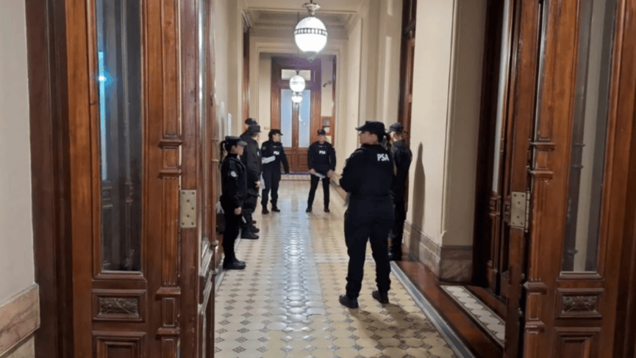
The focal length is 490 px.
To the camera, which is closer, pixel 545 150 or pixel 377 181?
pixel 545 150

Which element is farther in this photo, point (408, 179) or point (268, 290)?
point (408, 179)

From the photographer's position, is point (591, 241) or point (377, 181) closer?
point (591, 241)

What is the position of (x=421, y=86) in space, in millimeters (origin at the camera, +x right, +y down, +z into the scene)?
(1209, -1080, 5690)

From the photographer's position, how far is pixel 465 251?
490cm

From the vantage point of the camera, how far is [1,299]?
5.60 ft

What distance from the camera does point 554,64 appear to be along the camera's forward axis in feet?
6.76

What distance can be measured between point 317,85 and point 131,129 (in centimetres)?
1479

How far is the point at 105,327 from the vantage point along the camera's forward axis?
2043 millimetres

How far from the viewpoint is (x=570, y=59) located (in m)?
2.06

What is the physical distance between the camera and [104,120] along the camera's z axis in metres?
2.01

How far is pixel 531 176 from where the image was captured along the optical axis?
2139 millimetres

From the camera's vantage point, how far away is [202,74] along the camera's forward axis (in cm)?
226

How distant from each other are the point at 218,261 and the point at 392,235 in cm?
203

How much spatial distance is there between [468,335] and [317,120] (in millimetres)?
13374

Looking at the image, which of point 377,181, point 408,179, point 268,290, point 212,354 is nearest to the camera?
point 212,354

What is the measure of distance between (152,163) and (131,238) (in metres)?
0.35

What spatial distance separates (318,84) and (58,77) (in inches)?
587

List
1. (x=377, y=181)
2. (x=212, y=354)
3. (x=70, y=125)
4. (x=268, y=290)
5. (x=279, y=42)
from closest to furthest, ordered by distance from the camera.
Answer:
(x=70, y=125)
(x=212, y=354)
(x=377, y=181)
(x=268, y=290)
(x=279, y=42)

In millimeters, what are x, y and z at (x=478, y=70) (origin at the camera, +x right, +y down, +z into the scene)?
(1567, -1056, 4764)

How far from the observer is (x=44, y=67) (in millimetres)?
1837

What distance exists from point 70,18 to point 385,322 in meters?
3.06

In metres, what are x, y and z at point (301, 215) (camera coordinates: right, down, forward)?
(-0.30, 0.64, 8.74)
